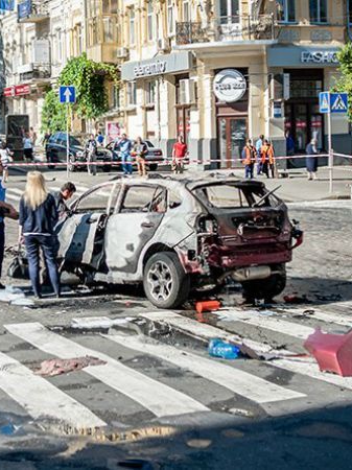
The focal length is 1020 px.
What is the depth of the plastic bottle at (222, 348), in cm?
971.1
